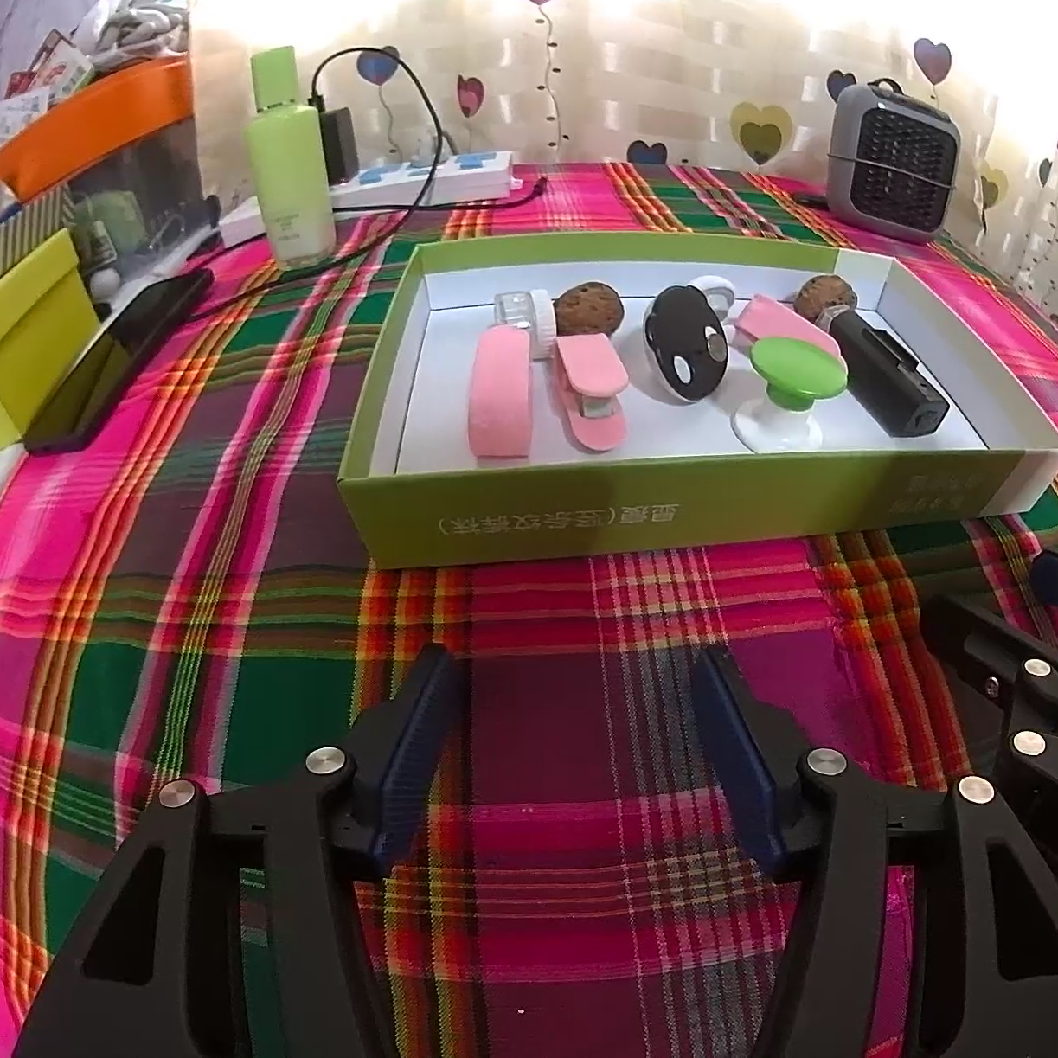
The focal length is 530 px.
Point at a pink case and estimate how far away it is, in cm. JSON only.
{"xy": [500, 380], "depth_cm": 15.7}
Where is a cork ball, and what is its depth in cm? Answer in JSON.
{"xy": [586, 310], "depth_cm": 18.8}
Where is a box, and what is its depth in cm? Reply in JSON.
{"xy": [683, 482], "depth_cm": 12.4}
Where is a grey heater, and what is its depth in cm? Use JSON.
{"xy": [894, 150], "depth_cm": 29.0}
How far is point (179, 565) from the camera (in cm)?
14.2
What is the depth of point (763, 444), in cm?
17.2
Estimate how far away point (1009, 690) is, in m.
0.087
